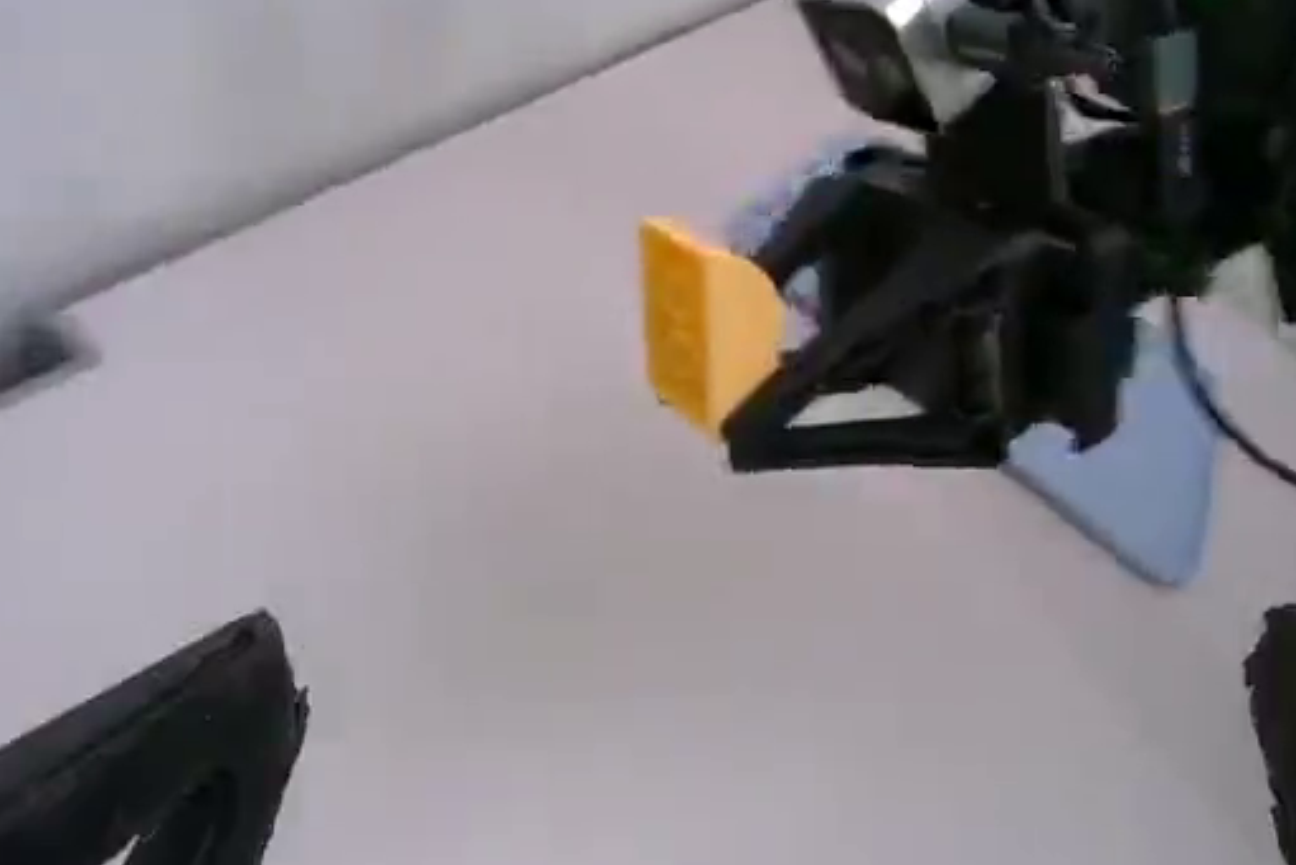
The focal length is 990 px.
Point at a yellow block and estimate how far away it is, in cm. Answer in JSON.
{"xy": [713, 315], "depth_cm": 22.5}
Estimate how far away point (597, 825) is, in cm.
38.0
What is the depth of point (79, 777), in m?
0.07
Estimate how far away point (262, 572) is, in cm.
38.9
